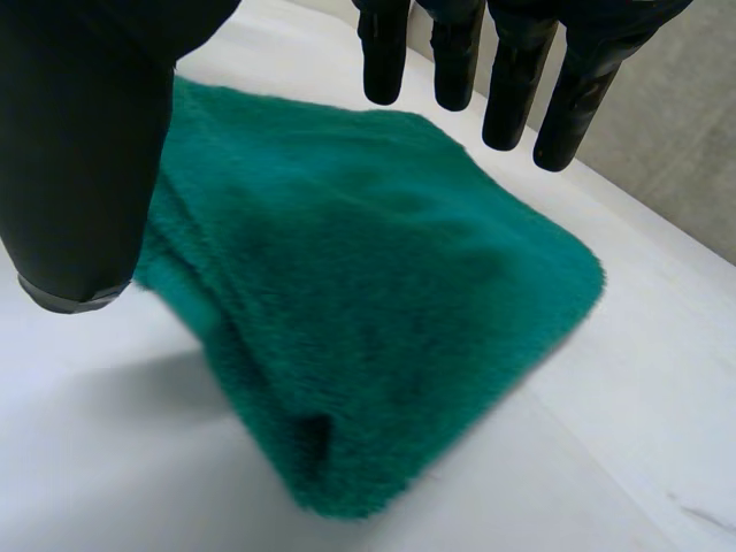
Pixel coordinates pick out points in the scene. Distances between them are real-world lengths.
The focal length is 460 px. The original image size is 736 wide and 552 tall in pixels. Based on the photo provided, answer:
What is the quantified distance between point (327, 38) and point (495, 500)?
24.55 inches

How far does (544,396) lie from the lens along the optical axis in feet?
0.679

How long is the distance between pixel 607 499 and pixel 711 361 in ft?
0.644

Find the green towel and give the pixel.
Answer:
[369,299]

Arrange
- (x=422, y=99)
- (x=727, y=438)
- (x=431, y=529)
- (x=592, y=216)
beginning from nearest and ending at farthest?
1. (x=431, y=529)
2. (x=727, y=438)
3. (x=592, y=216)
4. (x=422, y=99)

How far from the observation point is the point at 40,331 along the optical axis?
14.1cm

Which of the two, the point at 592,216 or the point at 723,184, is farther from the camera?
the point at 723,184

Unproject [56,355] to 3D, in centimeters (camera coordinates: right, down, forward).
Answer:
(-9.4, 2.6, 13.7)

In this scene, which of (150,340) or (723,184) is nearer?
(150,340)

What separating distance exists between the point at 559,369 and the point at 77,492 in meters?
0.205

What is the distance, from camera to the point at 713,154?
57.8 cm

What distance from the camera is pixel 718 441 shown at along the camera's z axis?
0.234m

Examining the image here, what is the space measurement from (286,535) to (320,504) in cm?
1.2

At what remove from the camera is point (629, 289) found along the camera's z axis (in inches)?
13.73

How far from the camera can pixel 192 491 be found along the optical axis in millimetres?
124

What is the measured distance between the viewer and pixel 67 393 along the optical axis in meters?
0.130

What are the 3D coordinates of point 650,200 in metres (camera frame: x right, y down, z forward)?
(0.406, -0.101, 0.636)

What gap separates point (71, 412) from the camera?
127 mm
